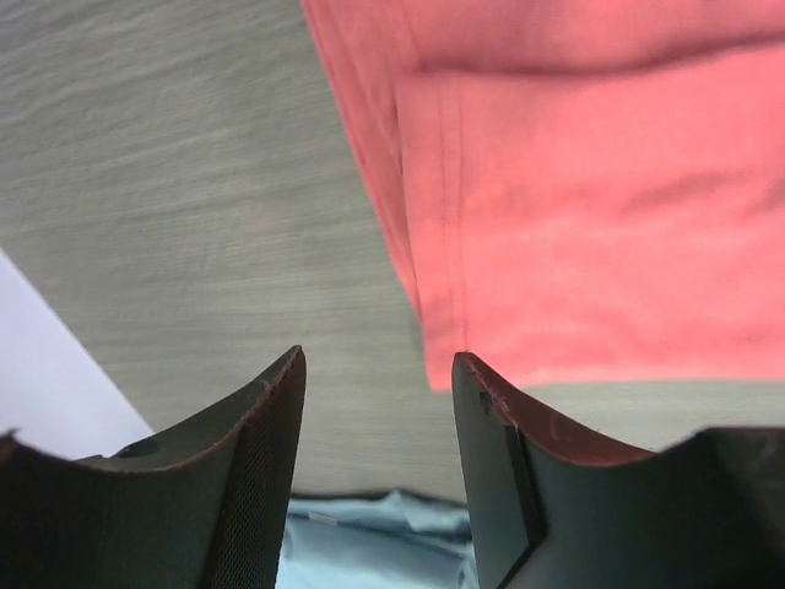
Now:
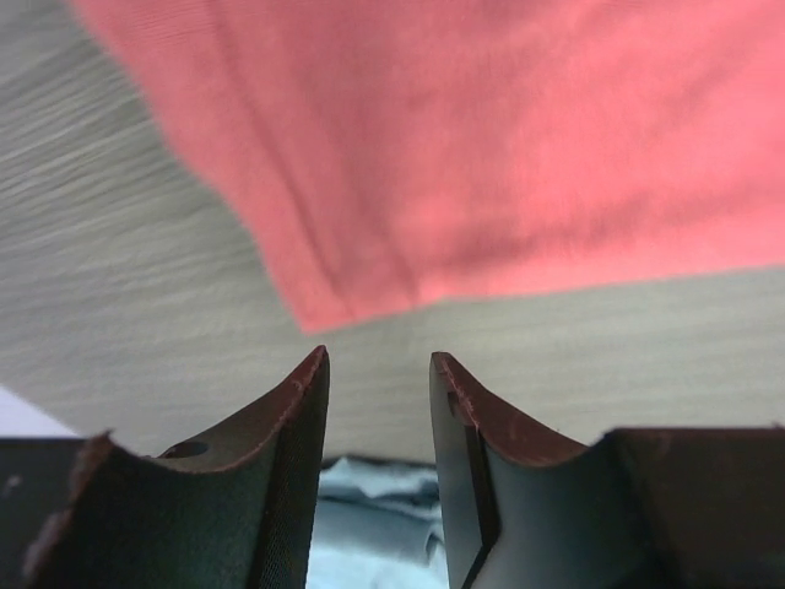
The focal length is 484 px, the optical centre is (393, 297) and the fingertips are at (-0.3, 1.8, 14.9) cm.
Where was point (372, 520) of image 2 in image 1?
[411, 552]
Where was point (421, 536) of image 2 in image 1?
[454, 570]
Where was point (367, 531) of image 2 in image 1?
[406, 561]
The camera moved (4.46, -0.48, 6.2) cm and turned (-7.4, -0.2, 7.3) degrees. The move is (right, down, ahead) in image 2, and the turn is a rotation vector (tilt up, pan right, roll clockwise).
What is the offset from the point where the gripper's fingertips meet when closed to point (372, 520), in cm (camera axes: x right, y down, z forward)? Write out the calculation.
Match in image 1: (411, 552)
Lens distortion: small
Without the rotation = (411, 552) rotated by (7.4, 0.2, -7.3) degrees = (438, 473)
Shift in x = 438 - 372 = 66 px
Pixels from centre = 438 - 393 = 45 px
Depth = (focal length * move right - pixels from centre * move ahead) / shift = (484 * 4.46 - 45 * 6.2) / 66 = (2158.64 - 279) / 66 = 1879.64 / 66 = 28.5 cm
Right of the camera: about -1.3 cm
Down from the camera: about 13.3 cm
Offset = (right, down, depth) - fingertips = (-1.3, 13.3, 28.5) - (-0.3, 1.8, 14.9) = (-1.0, 11.5, 13.6) cm
Would the fingertips close on that exact spot? no
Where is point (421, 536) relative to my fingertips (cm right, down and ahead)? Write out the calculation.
Match in image 1: (454, 570)
Lens distortion: small
Without the rotation = (454, 570) rotated by (7.4, 0.2, -7.3) degrees = (480, 484)
Shift in x = 480 - 421 = 59 px
Pixels from centre = 480 - 393 = 87 px
Depth = (focal length * move right - pixels from centre * move ahead) / shift = (484 * 4.46 - 87 * 6.2) / 59 = (2158.64 - 539.4) / 59 = 1619.24 / 59 = 27.4 cm
Right of the camera = (x - centre x) * depth / focal length = (421 - 393) * 27.4 / 484 = 1.6 cm
Down from the camera = (y - centre y) * depth / focal length = (536 - 297) * 27.4 / 484 = 13.5 cm
Offset = (right, down, depth) - fingertips = (1.6, 13.5, 27.4) - (-0.3, 1.8, 14.9) = (1.9, 11.7, 12.5) cm
Would the fingertips close on that exact spot? no
